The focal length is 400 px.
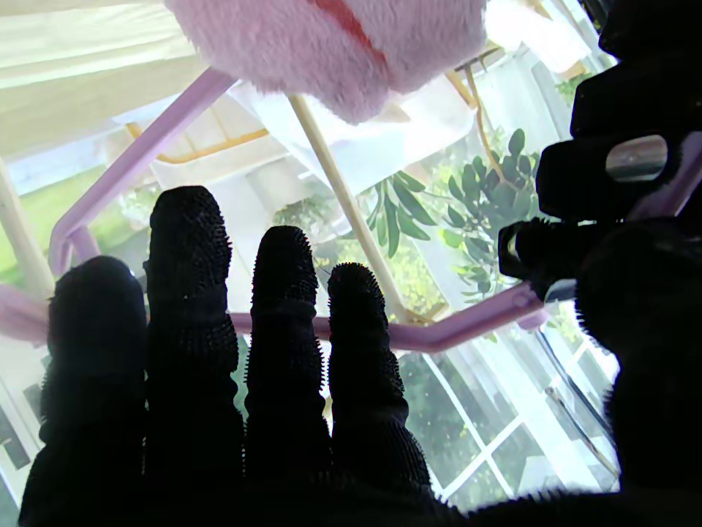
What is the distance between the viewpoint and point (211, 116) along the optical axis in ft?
1.770

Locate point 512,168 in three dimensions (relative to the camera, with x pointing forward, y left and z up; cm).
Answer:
(73.0, -27.3, 16.2)

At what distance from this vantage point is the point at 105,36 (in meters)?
0.291

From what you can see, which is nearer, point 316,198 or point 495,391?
point 316,198

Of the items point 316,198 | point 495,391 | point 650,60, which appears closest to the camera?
point 650,60

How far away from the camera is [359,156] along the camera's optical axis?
2.038 ft

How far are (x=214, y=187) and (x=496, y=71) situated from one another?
1.681 ft

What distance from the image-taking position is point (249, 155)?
0.550 m

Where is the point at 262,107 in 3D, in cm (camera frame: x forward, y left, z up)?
(56.9, 13.0, 22.7)

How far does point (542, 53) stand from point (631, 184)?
74.7 cm

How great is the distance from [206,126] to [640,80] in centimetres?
52.1

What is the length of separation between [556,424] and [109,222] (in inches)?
28.77

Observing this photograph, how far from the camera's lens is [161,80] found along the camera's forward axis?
419mm

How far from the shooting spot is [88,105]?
39.3 cm

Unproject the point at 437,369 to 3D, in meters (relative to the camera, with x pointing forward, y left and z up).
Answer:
(0.626, -0.127, -0.160)

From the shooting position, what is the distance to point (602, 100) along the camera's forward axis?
4.82 inches

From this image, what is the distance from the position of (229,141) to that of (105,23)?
0.264 metres

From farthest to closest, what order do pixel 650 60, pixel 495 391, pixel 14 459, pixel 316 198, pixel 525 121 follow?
pixel 525 121
pixel 495 391
pixel 316 198
pixel 14 459
pixel 650 60

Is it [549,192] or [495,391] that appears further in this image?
[495,391]

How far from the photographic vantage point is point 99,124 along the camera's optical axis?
0.446m

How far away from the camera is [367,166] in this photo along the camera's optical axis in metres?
0.625

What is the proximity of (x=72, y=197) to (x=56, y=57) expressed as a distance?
0.213m

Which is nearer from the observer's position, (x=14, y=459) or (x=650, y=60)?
(x=650, y=60)
